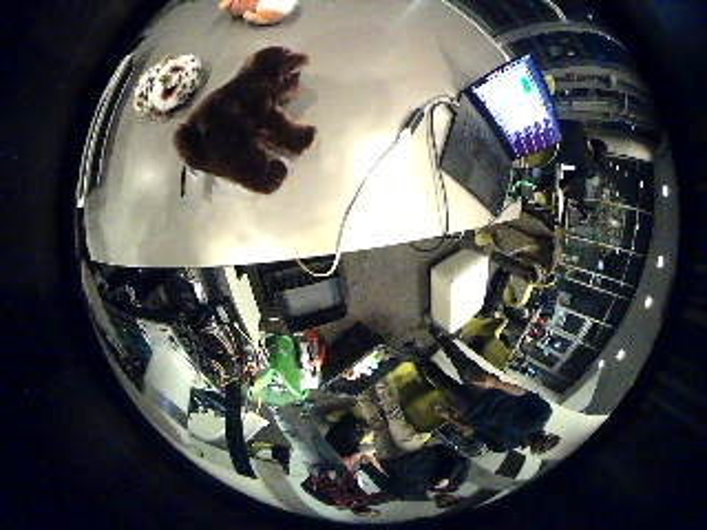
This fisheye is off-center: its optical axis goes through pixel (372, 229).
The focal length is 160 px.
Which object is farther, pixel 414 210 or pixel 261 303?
pixel 261 303

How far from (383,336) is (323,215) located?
144.5 cm

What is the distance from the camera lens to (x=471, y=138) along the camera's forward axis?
37.9 centimetres

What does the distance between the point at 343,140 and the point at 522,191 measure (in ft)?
2.218

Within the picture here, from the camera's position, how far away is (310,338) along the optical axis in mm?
939

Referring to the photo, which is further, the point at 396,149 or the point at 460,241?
the point at 460,241

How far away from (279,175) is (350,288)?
1012mm

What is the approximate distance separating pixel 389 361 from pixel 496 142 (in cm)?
157.2

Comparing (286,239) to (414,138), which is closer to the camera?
(286,239)

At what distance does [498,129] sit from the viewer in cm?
41.7

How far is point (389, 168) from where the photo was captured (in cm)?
30.7

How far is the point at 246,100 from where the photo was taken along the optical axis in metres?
0.117

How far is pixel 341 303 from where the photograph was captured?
3.229 feet

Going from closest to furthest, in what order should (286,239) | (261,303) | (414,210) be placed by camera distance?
(286,239) → (414,210) → (261,303)

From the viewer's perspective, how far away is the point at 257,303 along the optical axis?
796mm

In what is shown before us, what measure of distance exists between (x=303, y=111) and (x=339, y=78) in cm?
9.4

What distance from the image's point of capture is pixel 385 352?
100.4cm

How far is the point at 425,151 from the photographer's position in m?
0.337

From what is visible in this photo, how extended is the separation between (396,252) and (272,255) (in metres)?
1.011

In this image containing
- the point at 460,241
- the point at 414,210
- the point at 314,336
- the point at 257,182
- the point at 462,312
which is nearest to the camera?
the point at 257,182

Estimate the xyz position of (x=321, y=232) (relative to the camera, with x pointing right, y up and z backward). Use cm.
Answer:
(-9.2, -1.9, -27.0)

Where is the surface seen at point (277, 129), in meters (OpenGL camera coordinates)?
(-0.117, 0.109, -0.161)

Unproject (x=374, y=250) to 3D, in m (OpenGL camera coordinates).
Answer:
(-0.012, -0.194, -1.100)
